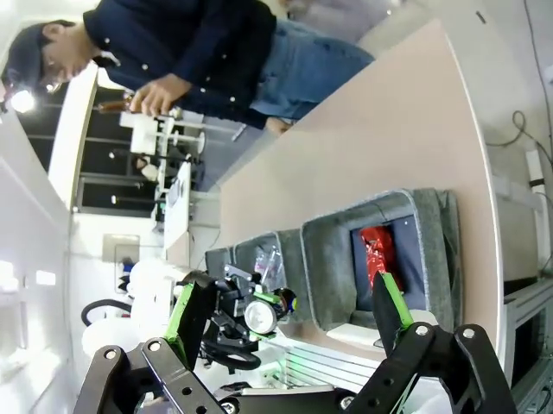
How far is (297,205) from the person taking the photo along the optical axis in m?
0.842

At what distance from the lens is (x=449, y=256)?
40.2 cm

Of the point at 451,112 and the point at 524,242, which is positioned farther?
the point at 524,242

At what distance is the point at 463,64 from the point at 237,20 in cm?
111.9

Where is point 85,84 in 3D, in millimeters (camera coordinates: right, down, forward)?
(-3877, -2619, 5192)

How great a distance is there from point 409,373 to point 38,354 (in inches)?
168.09

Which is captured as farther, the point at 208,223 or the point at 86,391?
the point at 208,223

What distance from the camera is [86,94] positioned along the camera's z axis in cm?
520.6

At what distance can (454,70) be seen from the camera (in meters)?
0.413

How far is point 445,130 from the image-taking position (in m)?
0.436

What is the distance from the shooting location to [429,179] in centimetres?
46.5

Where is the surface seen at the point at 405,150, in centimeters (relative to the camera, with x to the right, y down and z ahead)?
(22.7, -11.1, 51.4)

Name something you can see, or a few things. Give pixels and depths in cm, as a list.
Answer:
- table (363, 139): 61.7 cm

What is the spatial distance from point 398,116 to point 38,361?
420.6cm

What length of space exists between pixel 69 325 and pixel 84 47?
19.298 ft

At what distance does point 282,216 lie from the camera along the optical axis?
0.915 metres

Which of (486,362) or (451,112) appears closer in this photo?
(486,362)

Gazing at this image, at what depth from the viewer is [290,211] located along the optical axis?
2.864ft
